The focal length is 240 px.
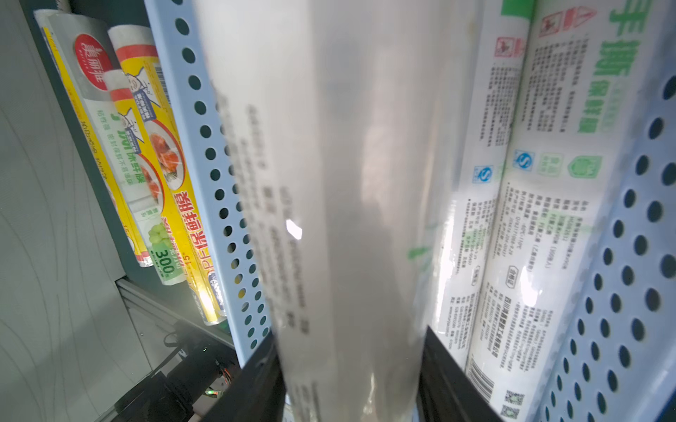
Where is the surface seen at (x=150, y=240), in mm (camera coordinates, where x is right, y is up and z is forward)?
(-249, -42, 305)

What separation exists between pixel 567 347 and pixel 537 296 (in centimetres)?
4.0

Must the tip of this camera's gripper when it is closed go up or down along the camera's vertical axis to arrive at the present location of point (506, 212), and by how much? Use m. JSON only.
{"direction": "up", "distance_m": 0.047}

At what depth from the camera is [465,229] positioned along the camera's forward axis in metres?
0.135

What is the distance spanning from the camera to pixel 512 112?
119 mm

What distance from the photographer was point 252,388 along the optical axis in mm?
63

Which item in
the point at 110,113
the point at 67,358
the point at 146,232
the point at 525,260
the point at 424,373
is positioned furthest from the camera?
the point at 67,358

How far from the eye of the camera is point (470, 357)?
0.580 feet

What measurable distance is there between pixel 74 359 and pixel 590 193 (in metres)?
0.826

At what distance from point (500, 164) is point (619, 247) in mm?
64

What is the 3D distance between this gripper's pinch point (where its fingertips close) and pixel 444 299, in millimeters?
86

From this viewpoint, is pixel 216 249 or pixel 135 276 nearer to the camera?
pixel 216 249

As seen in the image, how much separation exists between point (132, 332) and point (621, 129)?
2.783 ft

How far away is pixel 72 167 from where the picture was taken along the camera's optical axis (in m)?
0.418

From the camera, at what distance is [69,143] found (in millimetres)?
406

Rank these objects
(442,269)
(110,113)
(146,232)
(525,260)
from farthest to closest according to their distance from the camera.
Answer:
(146,232) > (110,113) > (442,269) > (525,260)

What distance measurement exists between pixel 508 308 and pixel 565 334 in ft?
0.104

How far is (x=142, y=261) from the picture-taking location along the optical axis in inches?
13.95

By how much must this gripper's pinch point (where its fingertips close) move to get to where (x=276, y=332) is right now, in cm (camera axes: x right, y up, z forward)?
(-2.2, 2.0, -3.3)

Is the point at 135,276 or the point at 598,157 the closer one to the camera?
the point at 598,157

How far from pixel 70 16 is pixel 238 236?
27.4 cm

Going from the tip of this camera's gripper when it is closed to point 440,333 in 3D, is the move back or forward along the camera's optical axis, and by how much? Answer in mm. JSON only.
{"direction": "forward", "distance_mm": 70}

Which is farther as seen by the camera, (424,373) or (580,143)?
(580,143)

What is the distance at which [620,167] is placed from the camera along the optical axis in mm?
105

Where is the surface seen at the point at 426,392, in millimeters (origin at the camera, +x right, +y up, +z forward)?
(27, -57, 78)

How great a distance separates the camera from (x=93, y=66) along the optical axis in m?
0.249

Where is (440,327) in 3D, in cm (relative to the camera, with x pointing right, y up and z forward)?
(6.6, -7.8, 16.3)
